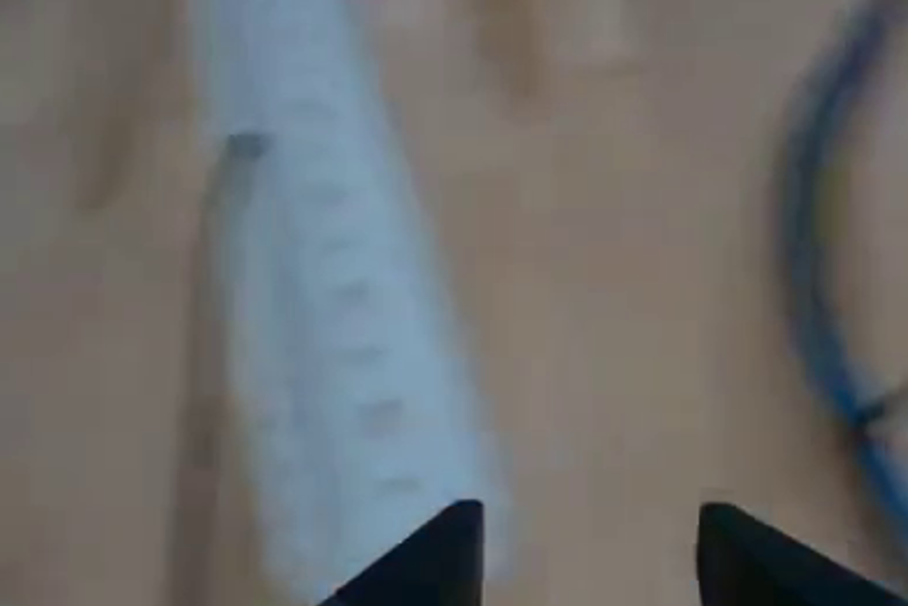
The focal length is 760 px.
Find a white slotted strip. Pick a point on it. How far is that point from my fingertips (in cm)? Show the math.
Where the fingertips would meet: pixel (593, 534), depth ≈ 10.9 cm
White slotted strip: pixel (356, 393), depth ≈ 25.5 cm
Forward = object depth − fingertip depth = 25.5 − 10.9 = 14.6 cm
Right of the fingertips ≈ -6.6 cm
Down from the fingertips ≈ -2.3 cm
Straight-line distance = √(forward² + right² + down²) = √(14.6² + (-6.6)² + (-2.3)²) = 16.2 cm
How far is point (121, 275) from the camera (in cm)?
28.8
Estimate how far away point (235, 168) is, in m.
0.310
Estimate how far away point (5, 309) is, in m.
0.284
